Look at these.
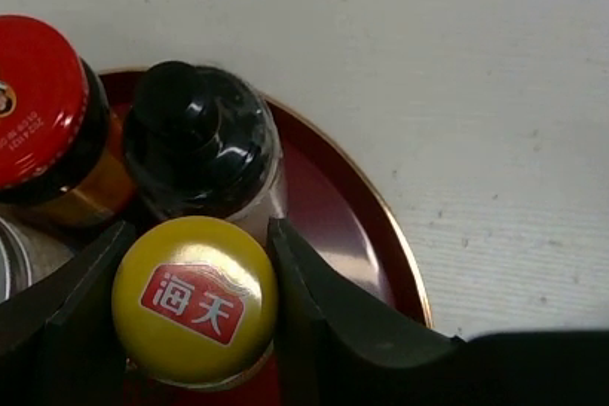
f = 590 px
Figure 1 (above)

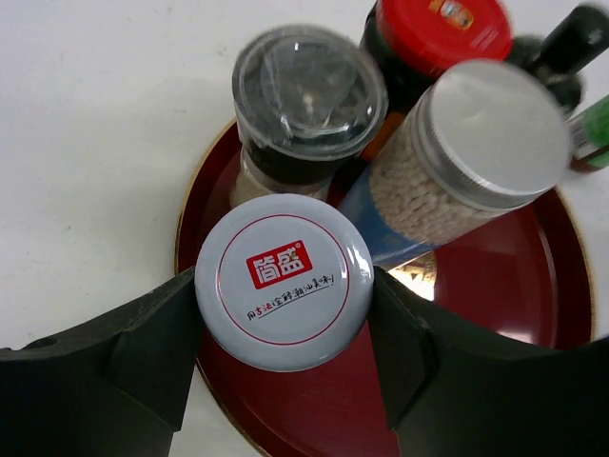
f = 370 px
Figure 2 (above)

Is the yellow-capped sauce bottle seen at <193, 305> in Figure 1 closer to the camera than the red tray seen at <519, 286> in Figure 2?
Yes.
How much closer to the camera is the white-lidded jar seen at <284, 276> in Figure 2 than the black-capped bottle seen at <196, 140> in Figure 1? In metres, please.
0.068 metres.
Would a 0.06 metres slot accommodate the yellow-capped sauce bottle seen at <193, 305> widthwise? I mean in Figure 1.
Yes.
